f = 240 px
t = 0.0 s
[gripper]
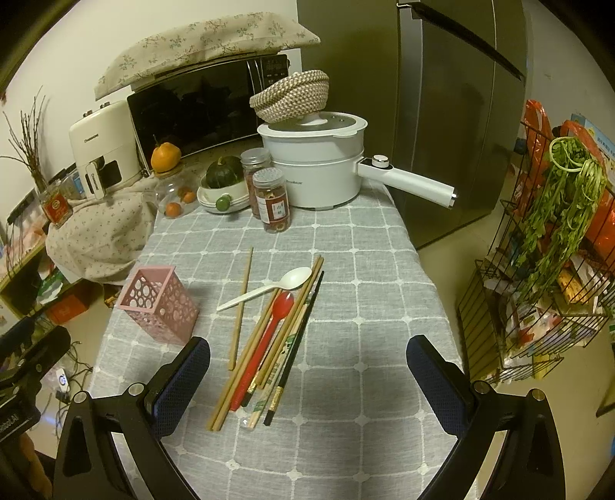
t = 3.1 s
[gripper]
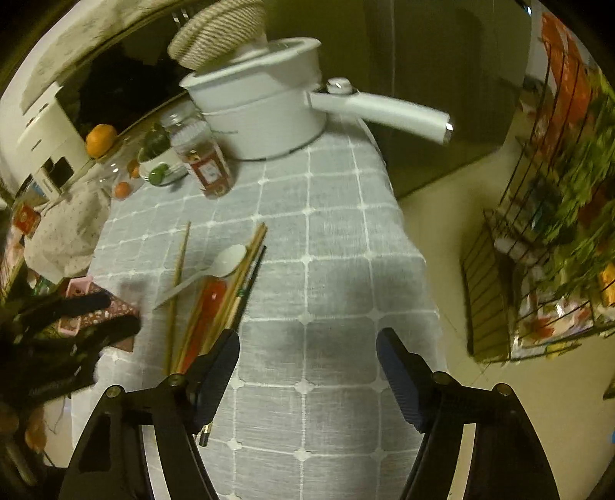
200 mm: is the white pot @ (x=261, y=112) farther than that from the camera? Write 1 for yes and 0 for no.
1
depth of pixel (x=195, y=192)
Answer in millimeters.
I'd estimate 361 mm.
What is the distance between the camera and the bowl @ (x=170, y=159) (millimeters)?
The bowl @ (x=170, y=159) sits about 336 mm away.
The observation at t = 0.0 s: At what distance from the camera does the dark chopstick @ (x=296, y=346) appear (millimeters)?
The dark chopstick @ (x=296, y=346) sits about 299 mm away.
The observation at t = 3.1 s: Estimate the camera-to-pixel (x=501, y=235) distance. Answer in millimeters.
Depth: 320 mm.
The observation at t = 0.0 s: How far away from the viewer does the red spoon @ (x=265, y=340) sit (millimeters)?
Roughly 302 mm.
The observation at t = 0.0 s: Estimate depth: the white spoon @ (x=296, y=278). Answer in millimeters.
366 mm from the camera.
